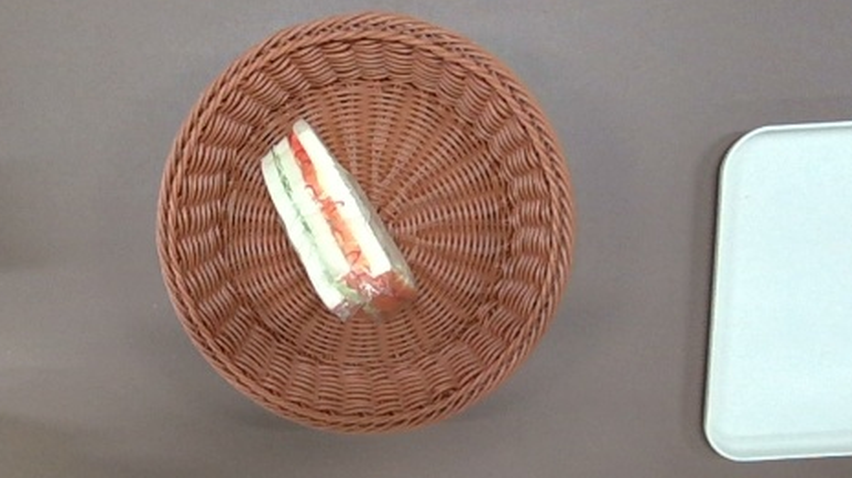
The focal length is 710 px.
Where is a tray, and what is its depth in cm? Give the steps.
Location: (829, 284)
Edge pixels: (820, 123), (820, 456)
Size in pixels = 456 − 123 = 333 px
Actual size ≈ 26.8 cm
Distance from the camera = focal length × actual size / size in pixels = 710 × 26.8 / 333 = 57.1 cm
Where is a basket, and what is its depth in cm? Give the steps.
Location: (480, 334)
Edge pixels: (157, 249), (572, 197)
Size in pixels = √((572 − 157)² + (249 − 197)²) = 418 px
Actual size ≈ 29.3 cm
Distance from the camera = focal length × actual size / size in pixels = 710 × 29.3 / 418 = 49.8 cm
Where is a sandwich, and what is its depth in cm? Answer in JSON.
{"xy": [336, 222], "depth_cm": 45.3}
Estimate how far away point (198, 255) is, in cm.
52.9
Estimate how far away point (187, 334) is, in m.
0.525
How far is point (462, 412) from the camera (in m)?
0.588
